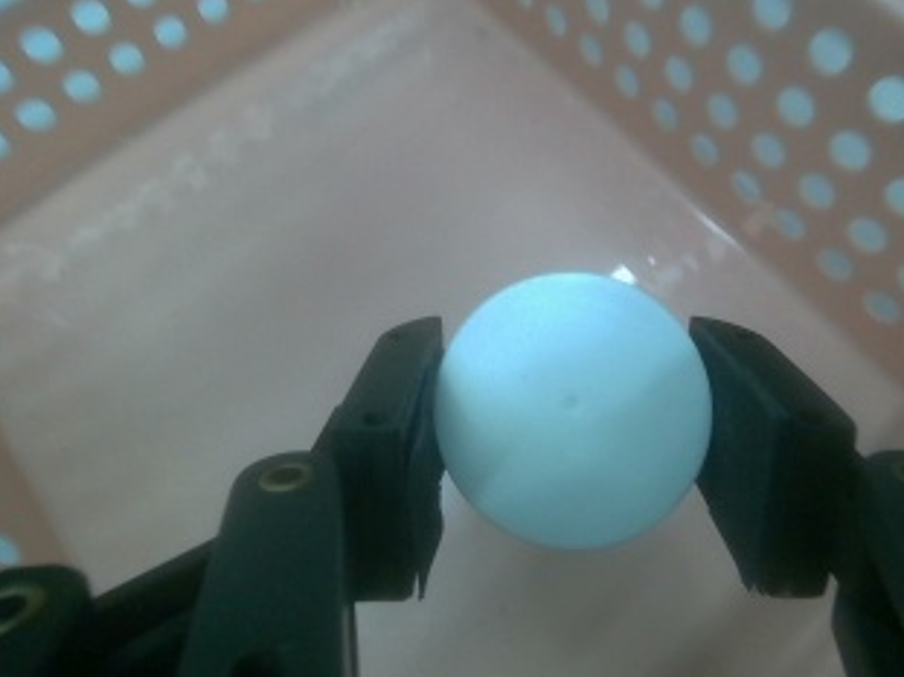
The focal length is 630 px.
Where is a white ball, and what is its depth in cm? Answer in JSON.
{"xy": [571, 408], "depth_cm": 7.7}
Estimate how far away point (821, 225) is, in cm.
15.4
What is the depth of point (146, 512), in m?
0.167
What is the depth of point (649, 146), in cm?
18.9
